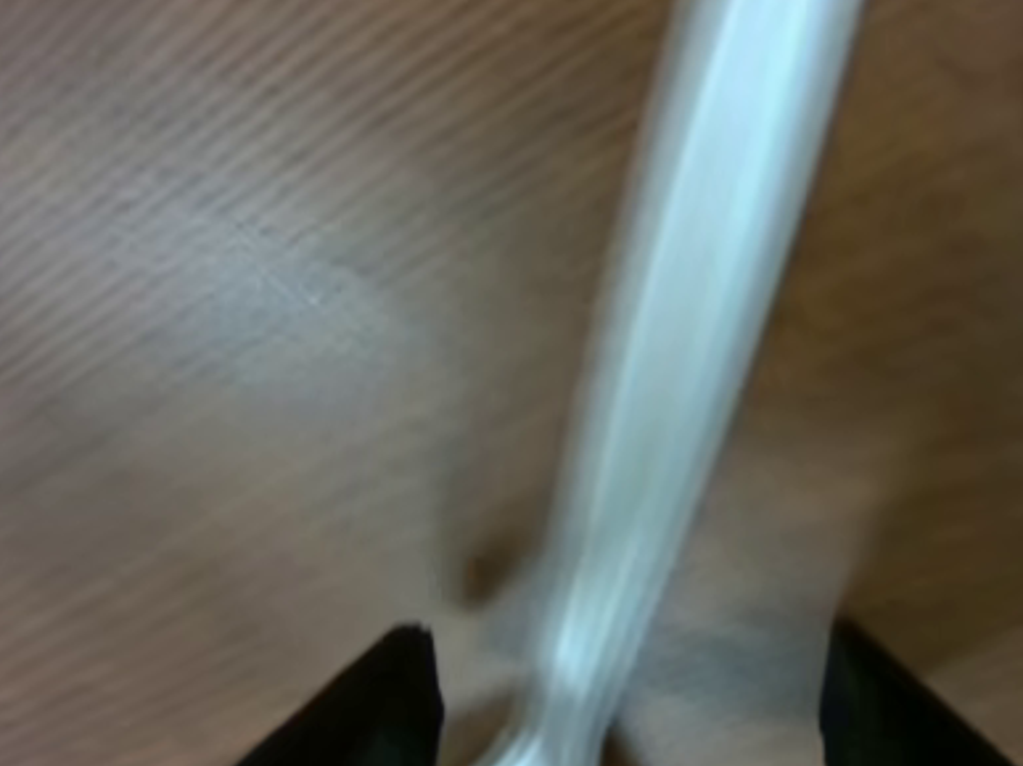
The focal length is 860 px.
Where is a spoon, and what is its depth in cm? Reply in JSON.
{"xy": [738, 114], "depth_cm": 7.5}
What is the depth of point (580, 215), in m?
0.081
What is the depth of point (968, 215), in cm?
7.5
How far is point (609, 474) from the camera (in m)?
0.091
